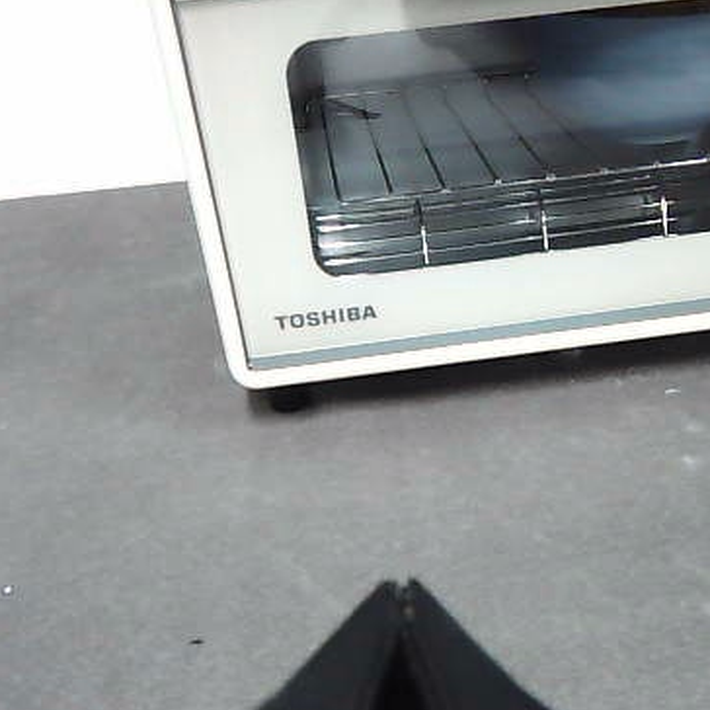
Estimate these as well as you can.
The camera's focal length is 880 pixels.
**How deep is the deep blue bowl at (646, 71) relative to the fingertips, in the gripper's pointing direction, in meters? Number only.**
0.246

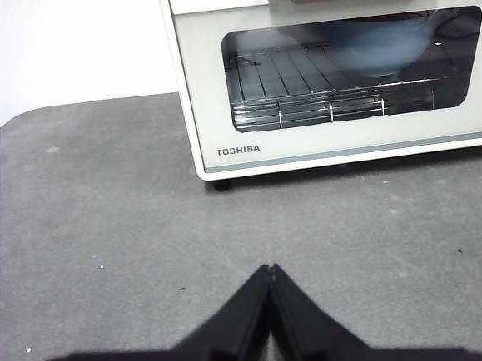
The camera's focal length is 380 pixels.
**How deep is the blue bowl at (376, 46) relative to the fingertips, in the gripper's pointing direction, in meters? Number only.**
0.245

